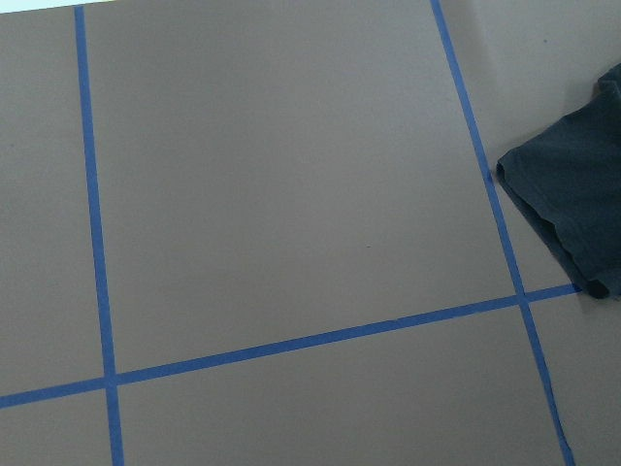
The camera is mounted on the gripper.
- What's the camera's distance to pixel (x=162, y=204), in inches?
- Around 17.6 in
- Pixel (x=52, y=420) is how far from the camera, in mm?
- Around 396 mm
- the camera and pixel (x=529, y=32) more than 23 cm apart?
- Yep
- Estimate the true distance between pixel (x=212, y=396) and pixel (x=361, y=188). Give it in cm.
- Around 24.8 cm
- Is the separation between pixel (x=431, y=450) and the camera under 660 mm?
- Yep
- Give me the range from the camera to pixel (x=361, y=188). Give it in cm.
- Around 46.8 cm
